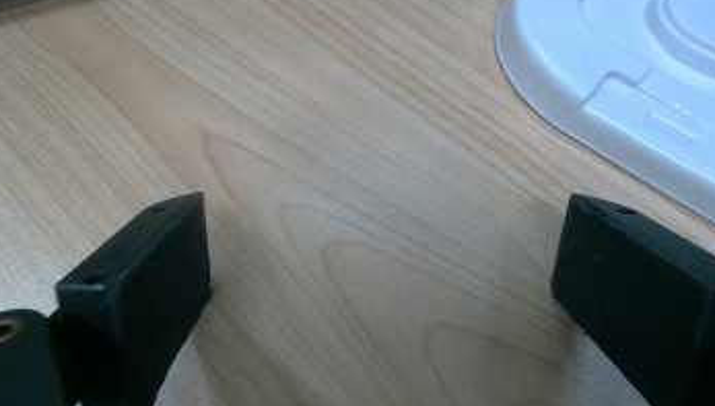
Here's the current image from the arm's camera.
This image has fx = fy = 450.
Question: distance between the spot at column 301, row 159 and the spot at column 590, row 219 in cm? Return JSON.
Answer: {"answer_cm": 6.9}

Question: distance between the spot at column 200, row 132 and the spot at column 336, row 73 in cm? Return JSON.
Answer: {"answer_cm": 4.3}

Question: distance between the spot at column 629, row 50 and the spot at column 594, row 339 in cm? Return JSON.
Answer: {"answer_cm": 8.4}

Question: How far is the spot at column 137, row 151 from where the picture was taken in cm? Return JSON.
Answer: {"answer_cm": 11.8}

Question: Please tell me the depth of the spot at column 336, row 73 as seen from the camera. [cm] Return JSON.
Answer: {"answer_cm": 13.2}

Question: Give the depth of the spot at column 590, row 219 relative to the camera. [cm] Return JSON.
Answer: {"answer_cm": 8.1}

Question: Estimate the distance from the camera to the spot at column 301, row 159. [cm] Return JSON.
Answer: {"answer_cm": 11.8}

